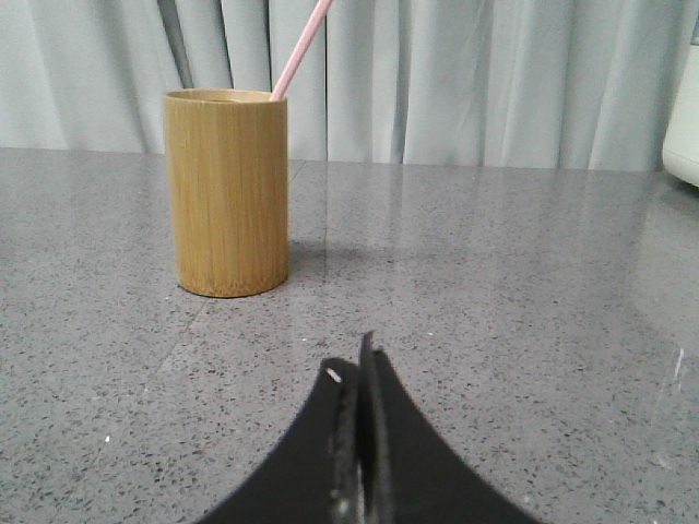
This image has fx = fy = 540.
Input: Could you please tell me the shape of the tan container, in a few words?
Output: An upright cylinder
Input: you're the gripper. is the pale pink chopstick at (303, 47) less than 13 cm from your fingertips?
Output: no
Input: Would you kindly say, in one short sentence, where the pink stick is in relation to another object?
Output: The pink stick is in the tan cup.
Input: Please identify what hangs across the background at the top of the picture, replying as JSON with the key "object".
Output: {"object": "white curtain"}
